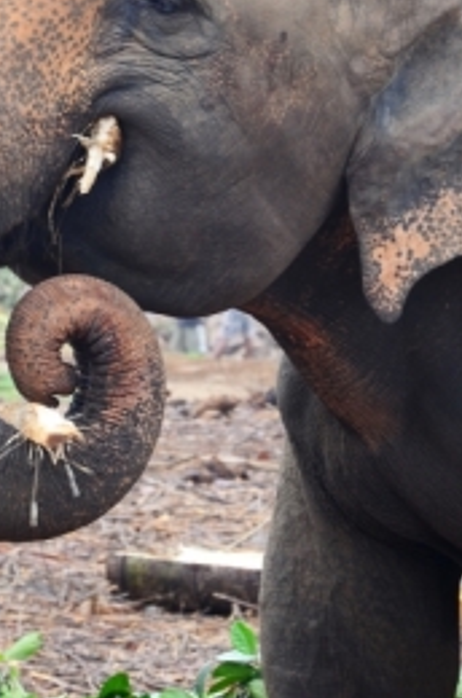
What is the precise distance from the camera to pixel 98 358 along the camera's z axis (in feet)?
10.4

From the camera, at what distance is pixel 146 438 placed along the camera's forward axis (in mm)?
3195

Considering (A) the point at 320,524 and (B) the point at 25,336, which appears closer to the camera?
(B) the point at 25,336

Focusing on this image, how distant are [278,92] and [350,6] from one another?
0.61ft

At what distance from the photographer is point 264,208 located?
3.37 m

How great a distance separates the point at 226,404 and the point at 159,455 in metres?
2.48

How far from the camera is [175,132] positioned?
329 centimetres

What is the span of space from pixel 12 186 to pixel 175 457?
868 cm

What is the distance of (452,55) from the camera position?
11.5 ft

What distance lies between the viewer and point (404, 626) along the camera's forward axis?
3974mm

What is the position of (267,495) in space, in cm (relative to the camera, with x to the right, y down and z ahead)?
(15, 61, 1076)

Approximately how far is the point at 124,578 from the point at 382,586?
4.44m

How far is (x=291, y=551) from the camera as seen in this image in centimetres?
406

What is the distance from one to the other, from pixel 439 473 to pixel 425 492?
4 cm

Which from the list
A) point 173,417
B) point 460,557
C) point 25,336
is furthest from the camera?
point 173,417

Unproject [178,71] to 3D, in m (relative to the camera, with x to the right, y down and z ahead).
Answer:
(-0.07, -0.36, 3.29)

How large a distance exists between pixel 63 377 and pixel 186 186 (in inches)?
12.5

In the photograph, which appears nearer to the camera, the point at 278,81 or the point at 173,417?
the point at 278,81

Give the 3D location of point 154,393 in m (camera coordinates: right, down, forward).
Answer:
(-0.10, 0.06, 3.21)

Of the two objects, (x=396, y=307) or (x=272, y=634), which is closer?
(x=396, y=307)

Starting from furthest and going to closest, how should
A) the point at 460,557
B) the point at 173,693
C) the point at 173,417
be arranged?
the point at 173,417 > the point at 173,693 > the point at 460,557

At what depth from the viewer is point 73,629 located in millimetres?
7739

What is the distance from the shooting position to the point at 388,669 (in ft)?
13.0
